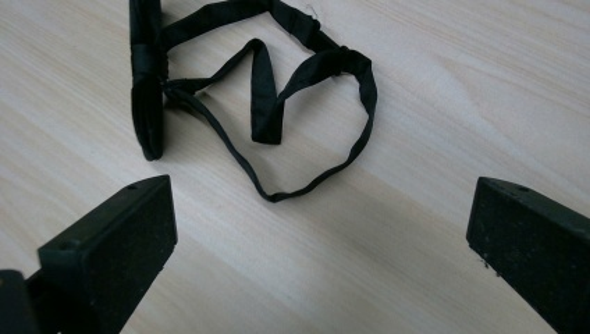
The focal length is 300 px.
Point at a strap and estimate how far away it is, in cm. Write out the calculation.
Pixel: (334, 59)
Endpoints: (132, 101), (376, 101)
Size in the image = 376 - 132 = 244 px
Actual size ≈ 12.5 cm
Distance from the camera = focal length * actual size / size in the image = 300 * 12.5 / 244 = 15.4 cm
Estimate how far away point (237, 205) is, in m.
0.168
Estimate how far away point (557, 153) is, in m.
0.145
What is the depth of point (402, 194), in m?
0.155
